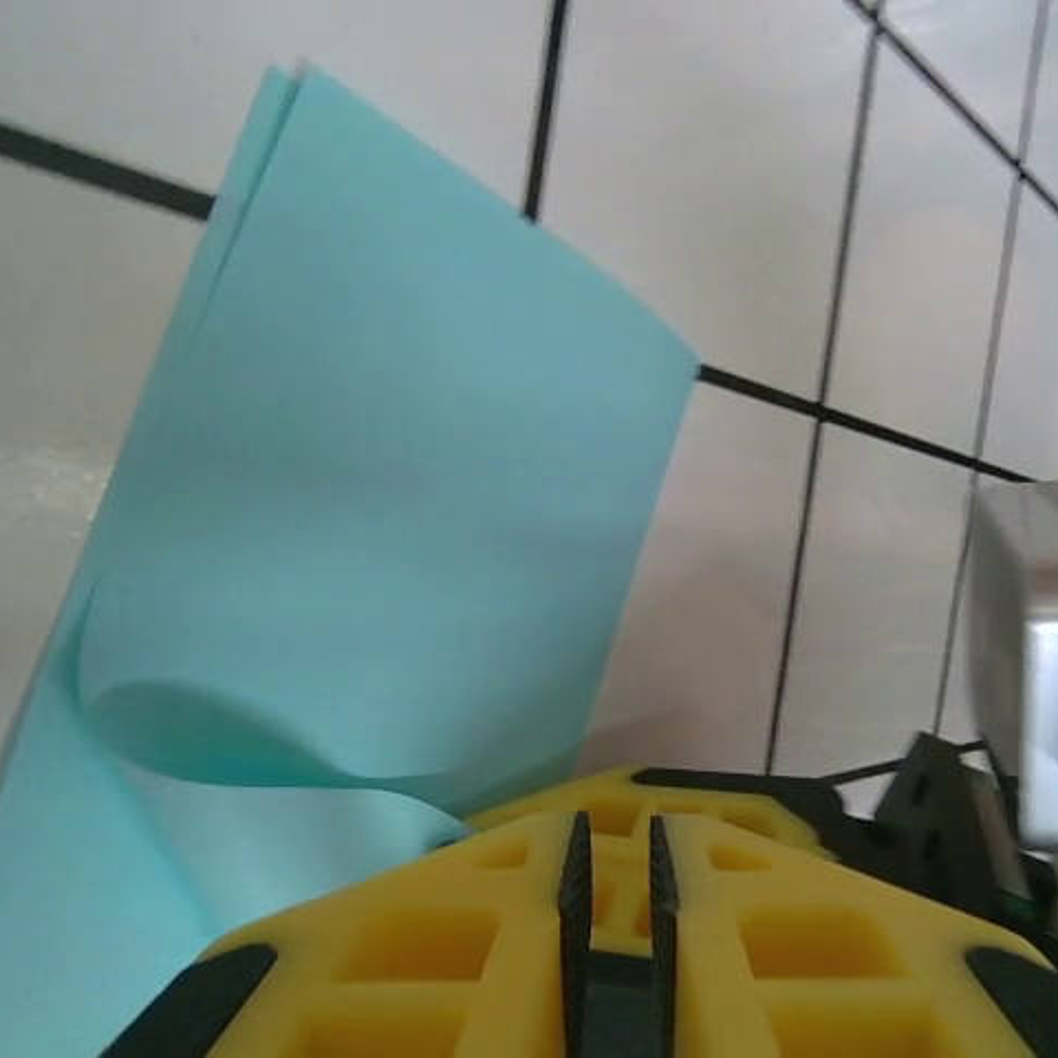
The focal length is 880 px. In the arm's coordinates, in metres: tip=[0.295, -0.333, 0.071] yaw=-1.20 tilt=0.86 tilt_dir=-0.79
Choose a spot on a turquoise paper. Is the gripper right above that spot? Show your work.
Turquoise paper: at (331, 640)
Going straight down, the gripper lands at: (332, 712)
Offset right in the image: about 0.000 m
Offset up in the image: about 0.012 m
Image right, in the arm's axes = (cos(yaw), sin(yaw)) = (cos(-1.20), sin(-1.20)) = (0.362, -0.932)
Image up, in the arm's axes = (-sin(yaw), cos(yaw)) = (0.932, 0.362)
Move = offset right * image right + offset up * image up = 0.000 * (0.362, -0.932) + 0.012 * (0.932, 0.362) = (0.011, 0.004) m
Target = tip + move = (0.295, -0.333) + (0.011, 0.004) = (0.306, -0.329) m
Distance to move = sqrt(0.011^2 + 0.004^2) = 0.012 m
Lined up (within 0.02 m)? 0.012 < 0.02, so yes
